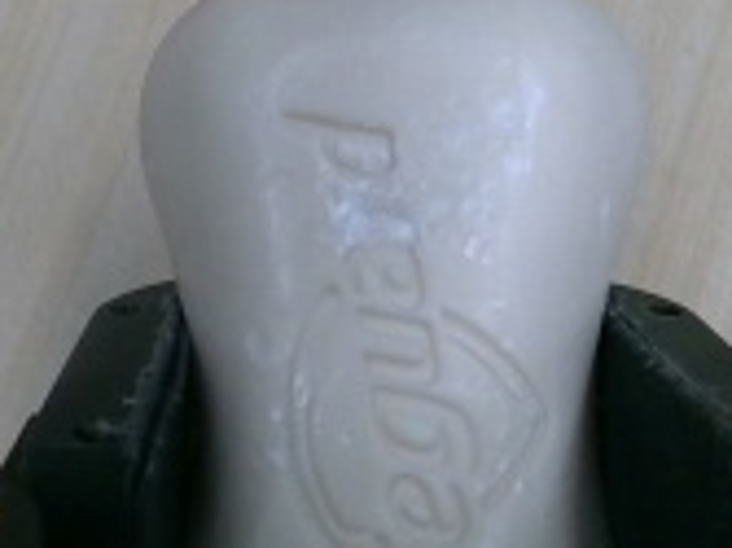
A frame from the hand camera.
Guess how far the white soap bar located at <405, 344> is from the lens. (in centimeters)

approx. 7.5 centimeters

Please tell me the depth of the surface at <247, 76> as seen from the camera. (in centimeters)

approx. 8.0 centimeters

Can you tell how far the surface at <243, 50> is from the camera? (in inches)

approx. 3.2 inches

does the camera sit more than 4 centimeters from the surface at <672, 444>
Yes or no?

yes

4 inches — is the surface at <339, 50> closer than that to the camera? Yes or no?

yes

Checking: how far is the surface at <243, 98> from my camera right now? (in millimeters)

approx. 80 millimeters

